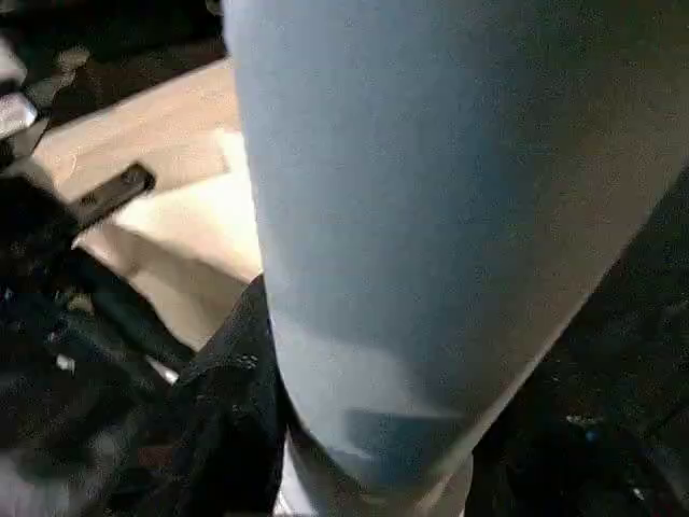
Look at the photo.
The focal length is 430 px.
[INFO] the spot at pixel x=529, y=441 camera depth: 69 millimetres.
